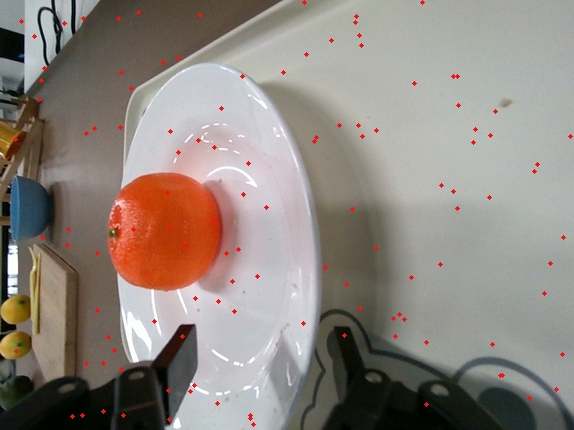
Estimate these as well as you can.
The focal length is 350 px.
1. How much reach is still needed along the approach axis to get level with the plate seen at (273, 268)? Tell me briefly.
Still 0.8 inches.
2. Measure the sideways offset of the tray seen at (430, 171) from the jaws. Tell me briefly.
Close to 2.5 inches to the right.
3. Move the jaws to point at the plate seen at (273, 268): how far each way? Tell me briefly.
Just 0.1 inches to the right and 1.2 inches up.
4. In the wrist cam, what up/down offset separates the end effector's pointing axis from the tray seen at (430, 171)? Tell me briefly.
Just 3.1 inches up.
